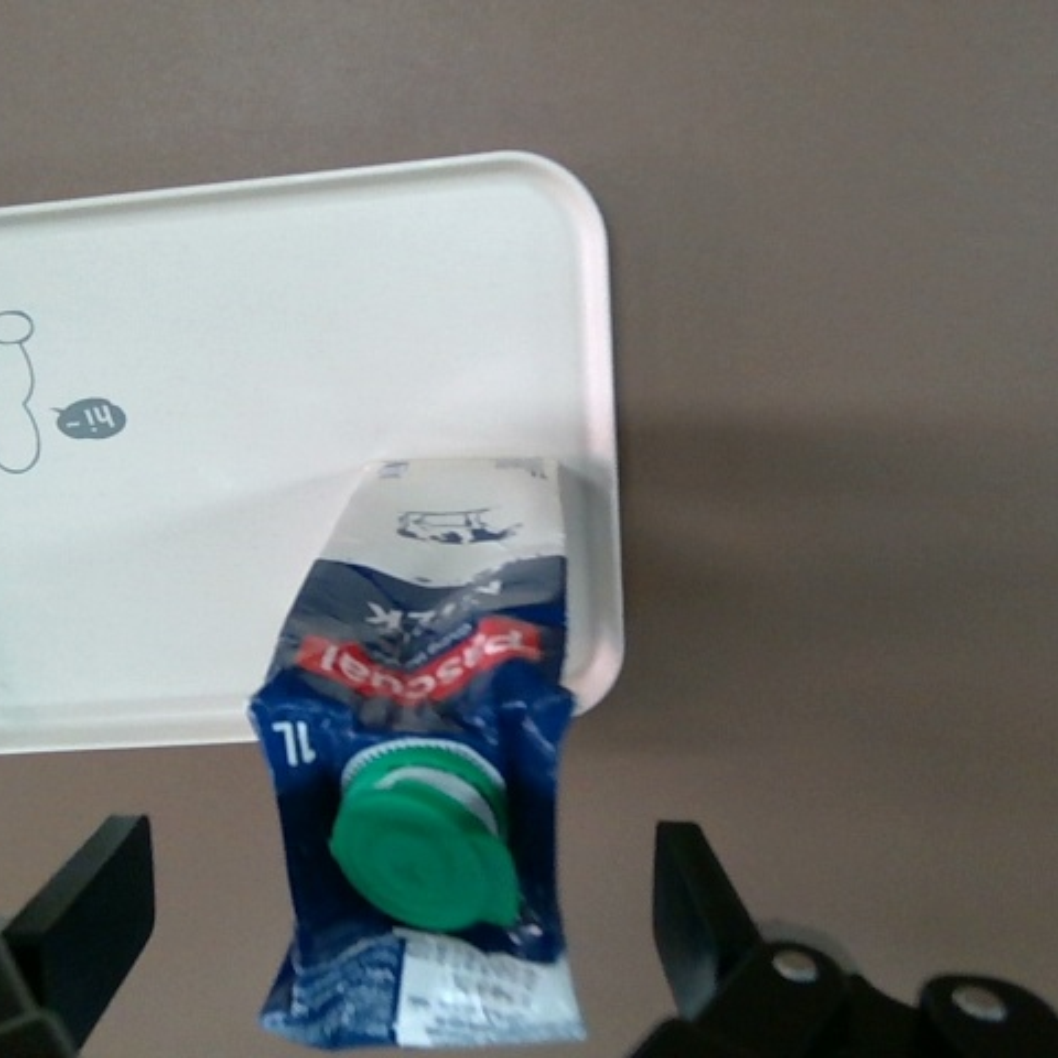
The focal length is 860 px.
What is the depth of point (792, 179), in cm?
29.8
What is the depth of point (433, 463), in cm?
32.6
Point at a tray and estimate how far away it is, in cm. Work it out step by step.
Location: (102, 413)
Edges: (184, 190), (237, 738)
Size in pixels = √((237 − 184)² + (738 − 190)²) = 551 px
Physical size ≈ 22.4 cm
Distance from the camera = focal length × physical size ÷ size in pixels = 860 × 22.4 ÷ 551 = 35.0 cm
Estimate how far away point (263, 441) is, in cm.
33.6
